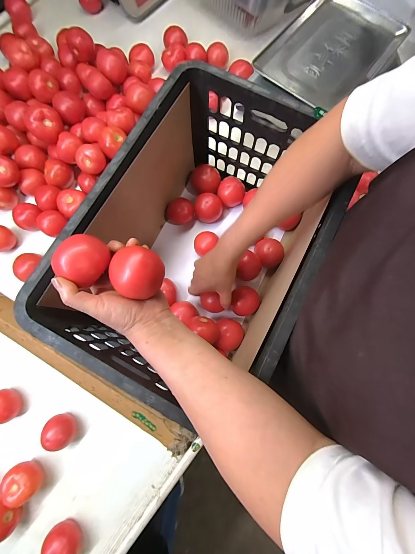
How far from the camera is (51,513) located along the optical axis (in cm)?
49.9

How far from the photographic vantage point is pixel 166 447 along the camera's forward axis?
0.509 metres

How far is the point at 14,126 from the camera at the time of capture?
605 millimetres

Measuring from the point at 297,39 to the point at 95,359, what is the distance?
807mm

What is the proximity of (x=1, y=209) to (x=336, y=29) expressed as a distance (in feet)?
3.059

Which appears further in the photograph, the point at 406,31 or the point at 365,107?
the point at 406,31

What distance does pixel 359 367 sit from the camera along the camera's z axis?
18.5cm

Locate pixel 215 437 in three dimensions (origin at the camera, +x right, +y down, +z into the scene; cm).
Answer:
(0.8, 15.8, 24.2)

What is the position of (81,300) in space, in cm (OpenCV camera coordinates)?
(-14.1, 2.6, 27.5)

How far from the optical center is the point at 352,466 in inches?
7.92

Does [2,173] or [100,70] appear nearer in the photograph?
[2,173]

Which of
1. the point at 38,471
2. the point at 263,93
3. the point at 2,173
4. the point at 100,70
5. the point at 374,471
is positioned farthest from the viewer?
the point at 100,70

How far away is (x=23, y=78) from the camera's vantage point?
604 mm

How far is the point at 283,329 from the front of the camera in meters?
0.318

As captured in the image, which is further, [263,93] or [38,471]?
[38,471]

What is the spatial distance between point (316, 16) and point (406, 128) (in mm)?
618

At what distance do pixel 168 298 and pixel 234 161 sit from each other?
1.139 feet

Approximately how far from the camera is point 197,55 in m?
0.671

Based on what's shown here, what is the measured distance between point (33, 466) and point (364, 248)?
2.263 feet

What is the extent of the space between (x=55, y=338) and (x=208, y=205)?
1.336 feet

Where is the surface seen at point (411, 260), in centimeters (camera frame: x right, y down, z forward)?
(14.2, -1.2, 17.2)

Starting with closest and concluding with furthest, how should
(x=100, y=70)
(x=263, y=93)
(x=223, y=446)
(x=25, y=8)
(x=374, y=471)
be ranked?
(x=374, y=471) < (x=223, y=446) < (x=263, y=93) < (x=100, y=70) < (x=25, y=8)

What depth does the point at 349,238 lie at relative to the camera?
0.893ft
